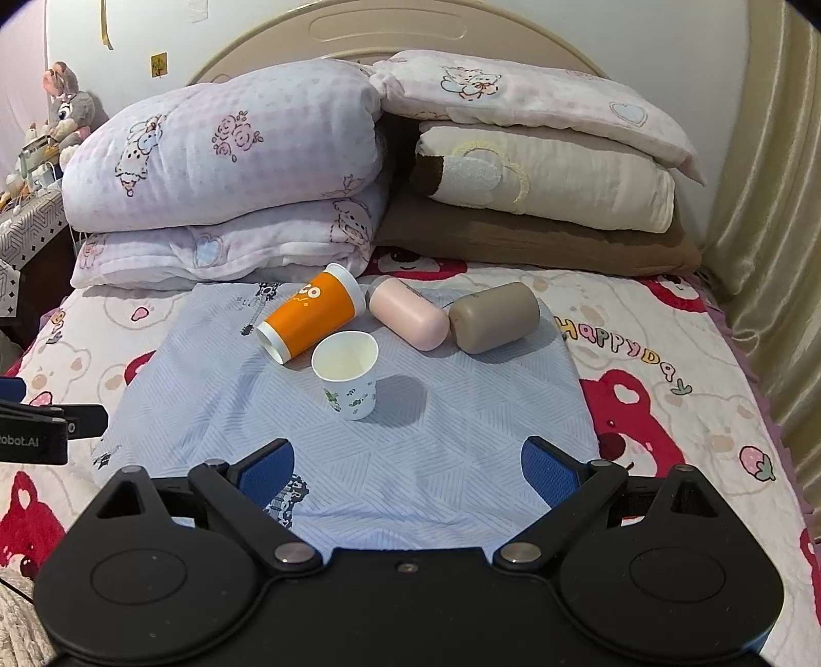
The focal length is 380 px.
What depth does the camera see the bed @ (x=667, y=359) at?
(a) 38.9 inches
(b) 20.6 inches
b
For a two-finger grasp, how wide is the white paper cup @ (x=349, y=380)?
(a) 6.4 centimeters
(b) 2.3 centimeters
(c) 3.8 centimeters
a
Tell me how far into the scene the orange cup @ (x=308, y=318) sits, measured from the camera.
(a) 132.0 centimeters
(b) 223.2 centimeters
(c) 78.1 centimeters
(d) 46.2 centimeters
d
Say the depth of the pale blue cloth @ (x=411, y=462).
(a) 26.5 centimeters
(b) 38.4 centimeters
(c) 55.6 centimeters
b
